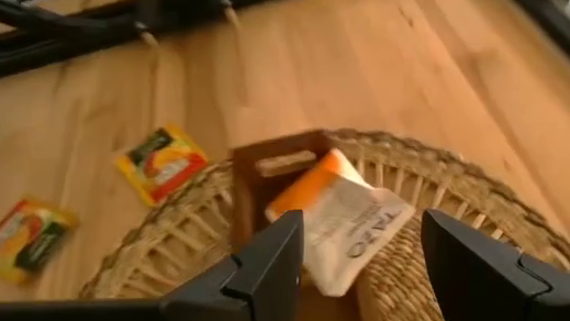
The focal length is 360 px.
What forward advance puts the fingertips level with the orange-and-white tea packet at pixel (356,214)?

About 9 cm along the axis.

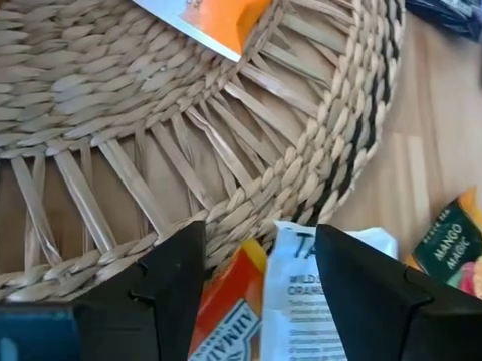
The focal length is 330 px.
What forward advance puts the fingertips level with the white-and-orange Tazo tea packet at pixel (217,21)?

About 4 cm along the axis.

